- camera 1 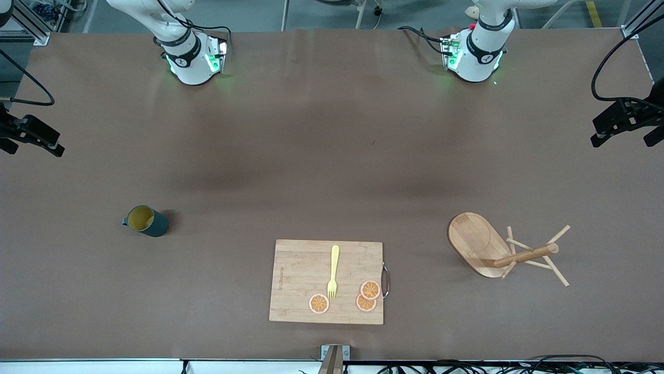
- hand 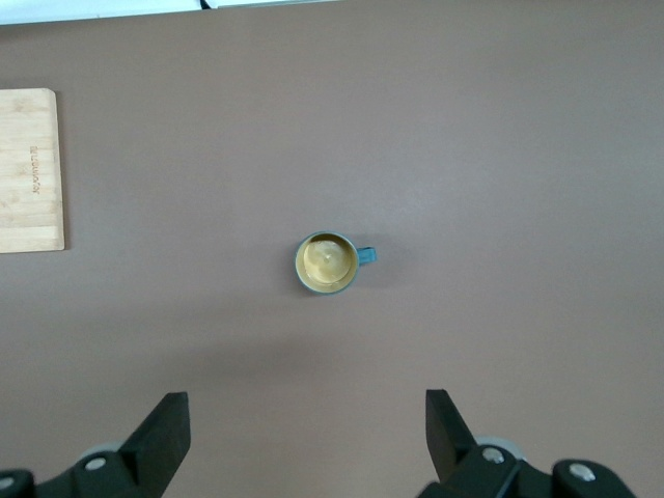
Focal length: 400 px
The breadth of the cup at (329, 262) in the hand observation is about 9.0cm.
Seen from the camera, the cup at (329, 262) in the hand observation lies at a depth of 58.5cm.
